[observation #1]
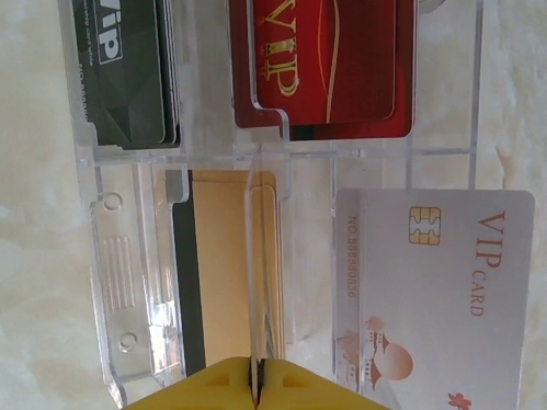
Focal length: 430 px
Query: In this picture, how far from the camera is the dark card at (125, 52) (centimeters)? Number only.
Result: 13.1
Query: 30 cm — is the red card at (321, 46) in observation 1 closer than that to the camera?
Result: yep
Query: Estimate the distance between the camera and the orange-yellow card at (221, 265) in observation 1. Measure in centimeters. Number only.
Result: 12.7
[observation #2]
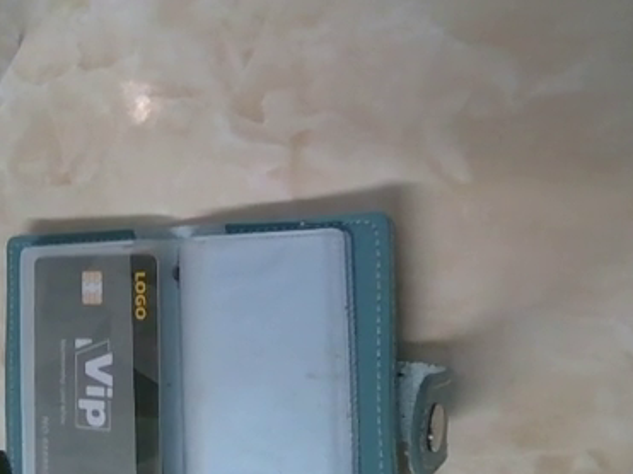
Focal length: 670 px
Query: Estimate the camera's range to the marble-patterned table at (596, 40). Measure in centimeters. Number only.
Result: 17.1
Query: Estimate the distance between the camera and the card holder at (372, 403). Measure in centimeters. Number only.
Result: 18.0
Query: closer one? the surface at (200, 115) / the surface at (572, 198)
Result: surface at (572, 198)
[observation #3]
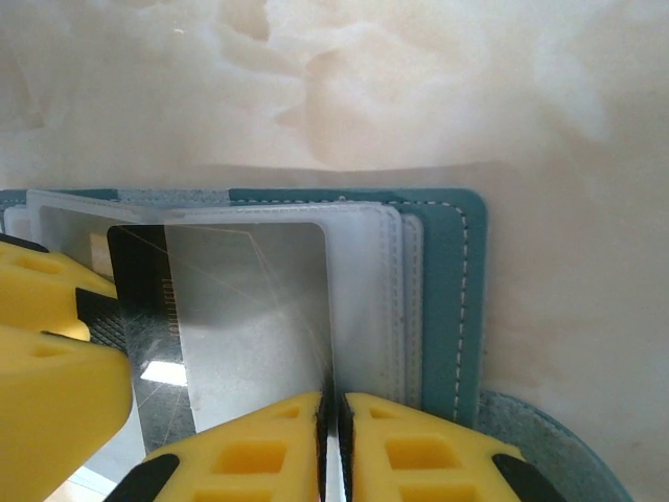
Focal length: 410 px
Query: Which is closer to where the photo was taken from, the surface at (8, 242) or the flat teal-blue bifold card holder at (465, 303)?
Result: flat teal-blue bifold card holder at (465, 303)
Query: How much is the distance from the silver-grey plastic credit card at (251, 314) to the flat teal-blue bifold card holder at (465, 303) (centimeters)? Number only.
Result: 4.7
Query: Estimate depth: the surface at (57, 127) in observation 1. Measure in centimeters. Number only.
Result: 16.4
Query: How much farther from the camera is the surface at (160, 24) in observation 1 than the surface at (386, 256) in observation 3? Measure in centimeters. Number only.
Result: 4.4
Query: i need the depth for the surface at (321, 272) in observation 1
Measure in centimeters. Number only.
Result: 22.3
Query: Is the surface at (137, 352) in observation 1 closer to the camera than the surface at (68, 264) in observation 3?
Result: nope
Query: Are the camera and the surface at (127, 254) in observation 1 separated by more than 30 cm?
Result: nope
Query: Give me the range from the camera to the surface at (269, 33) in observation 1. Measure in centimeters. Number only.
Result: 12.6
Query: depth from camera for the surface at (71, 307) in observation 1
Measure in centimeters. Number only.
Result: 17.3
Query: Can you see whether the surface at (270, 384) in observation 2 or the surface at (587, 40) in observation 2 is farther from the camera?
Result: surface at (270, 384) in observation 2
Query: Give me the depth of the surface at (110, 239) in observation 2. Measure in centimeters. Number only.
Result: 23.4
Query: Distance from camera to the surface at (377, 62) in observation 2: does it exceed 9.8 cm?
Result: yep
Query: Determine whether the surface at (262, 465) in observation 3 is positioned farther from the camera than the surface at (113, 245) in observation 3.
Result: nope
